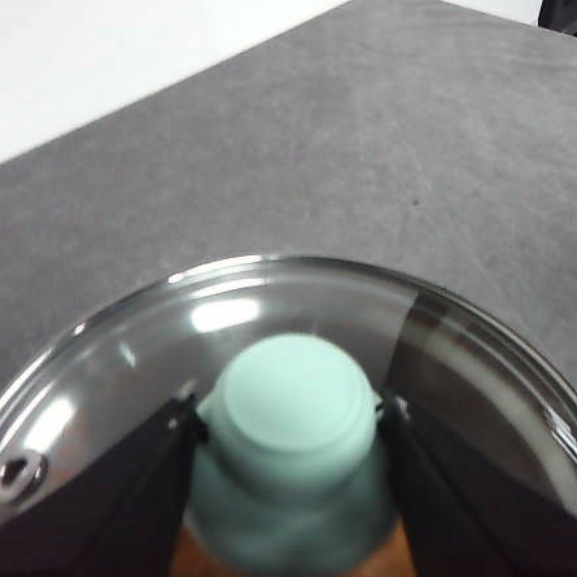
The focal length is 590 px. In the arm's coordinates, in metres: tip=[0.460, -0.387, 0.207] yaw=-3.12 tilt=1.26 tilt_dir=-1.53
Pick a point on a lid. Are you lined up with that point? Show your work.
Lid: at (420, 342)
Spot straight below the gripper: (290, 385)
Error right in the image ≈ 0.041 m
Error up in the image ≈ 0.049 m
Image right, in the arm's axes = (cos(yaw), sin(yaw)) = (cos(-3.12), sin(-3.12)) = (-1.000, -0.022)
Image up, in the arm's axes = (-sin(yaw), cos(yaw)) = (0.022, -1.000)
Move = error right · image right + error up · image up = 0.041 · (-1.000, -0.022) + 0.049 · (0.022, -1.000) = (-0.040, -0.050) m
New position = tip + move = (0.460, -0.387) + (-0.040, -0.050) = (0.420, -0.437) m
Distance to move = √((-0.040)² + (-0.050)²) = 0.064 m
Lined up (within 0.02 m)? 0.064 ≥ 0.02, so no
